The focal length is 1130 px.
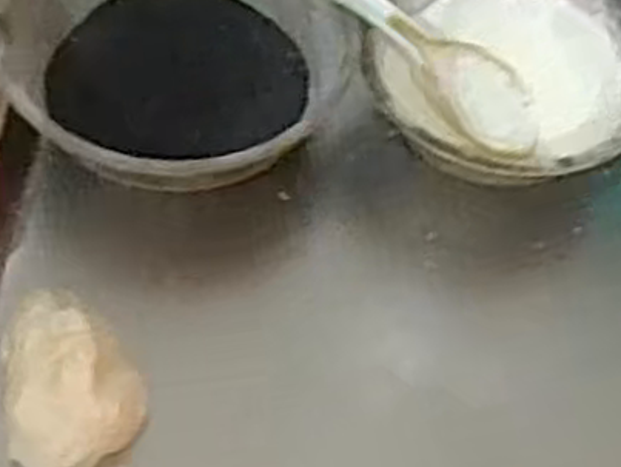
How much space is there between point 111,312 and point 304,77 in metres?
0.183

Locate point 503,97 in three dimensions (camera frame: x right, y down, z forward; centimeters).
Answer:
(11.3, -8.0, 66.8)

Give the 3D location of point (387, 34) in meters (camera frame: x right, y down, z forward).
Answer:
(0.043, -0.112, 0.636)

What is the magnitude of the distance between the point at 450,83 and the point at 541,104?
56 mm

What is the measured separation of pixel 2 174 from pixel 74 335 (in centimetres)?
11.7

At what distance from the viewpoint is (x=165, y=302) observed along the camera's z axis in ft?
2.265

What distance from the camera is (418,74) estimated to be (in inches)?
25.18

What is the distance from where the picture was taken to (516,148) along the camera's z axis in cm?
64.8

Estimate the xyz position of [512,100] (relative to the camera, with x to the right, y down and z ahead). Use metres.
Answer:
(0.118, -0.078, 0.668)

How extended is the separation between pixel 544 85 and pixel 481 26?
0.054 m

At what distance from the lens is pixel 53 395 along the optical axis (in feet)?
1.716

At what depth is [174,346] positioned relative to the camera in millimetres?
696

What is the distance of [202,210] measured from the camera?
689 mm

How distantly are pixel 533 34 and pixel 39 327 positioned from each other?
338 mm

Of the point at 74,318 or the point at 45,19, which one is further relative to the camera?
the point at 45,19

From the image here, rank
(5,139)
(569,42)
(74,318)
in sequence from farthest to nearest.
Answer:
1. (569,42)
2. (5,139)
3. (74,318)

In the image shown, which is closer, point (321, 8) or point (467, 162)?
point (467, 162)

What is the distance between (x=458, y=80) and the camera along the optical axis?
659 mm

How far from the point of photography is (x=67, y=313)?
545 mm

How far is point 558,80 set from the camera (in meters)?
0.664

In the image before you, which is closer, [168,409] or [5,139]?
[5,139]

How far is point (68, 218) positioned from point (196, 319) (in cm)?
10.4

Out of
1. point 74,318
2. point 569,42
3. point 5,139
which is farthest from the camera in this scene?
point 569,42
